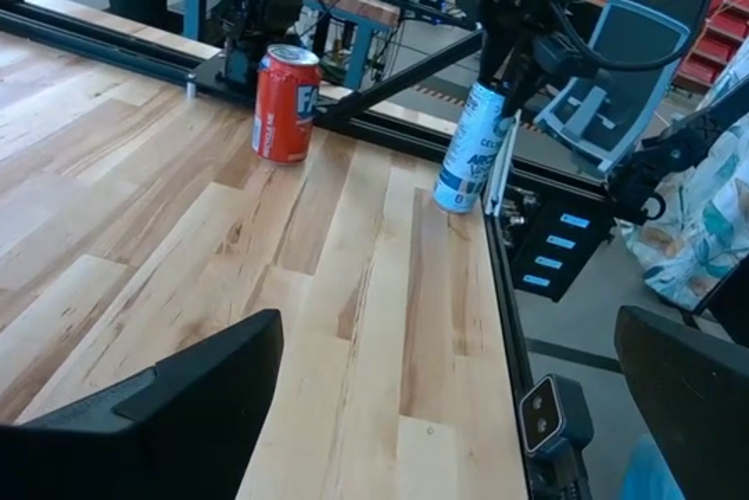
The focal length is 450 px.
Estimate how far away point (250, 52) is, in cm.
59.1
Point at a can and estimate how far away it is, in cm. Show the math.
Position in the image: (289, 77)
Opposite edges: (281, 163), (291, 47)
Apparent size = √((291 - 281)² + (163 - 47)²) = 116 px
Real size ≈ 12.8 cm
Distance from the camera = focal length × real size / apparent size = 450 × 12.8 / 116 = 49.7 cm
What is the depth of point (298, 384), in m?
0.322
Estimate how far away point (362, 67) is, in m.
1.669
